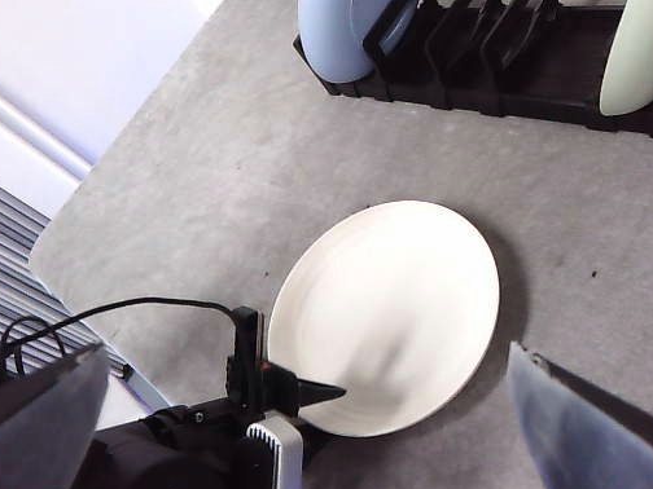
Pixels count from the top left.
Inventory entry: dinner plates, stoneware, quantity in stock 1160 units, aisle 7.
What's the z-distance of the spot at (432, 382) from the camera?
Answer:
41.8 centimetres
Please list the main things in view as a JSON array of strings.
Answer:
["plate", "dish rack", "blue dish", "pale green dish", "table", "robotic gripper", "black cable"]
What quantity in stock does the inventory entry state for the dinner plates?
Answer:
1160 units
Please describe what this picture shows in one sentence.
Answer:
A robotic gripper is at the edge of a cream-coloured plate above a grey tabletop, with a black rack holding a blue dish and a pale green dish nearby.
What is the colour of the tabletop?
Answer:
Grey
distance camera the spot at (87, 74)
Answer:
135.0 centimetres
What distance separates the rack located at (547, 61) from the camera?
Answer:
51.4 centimetres
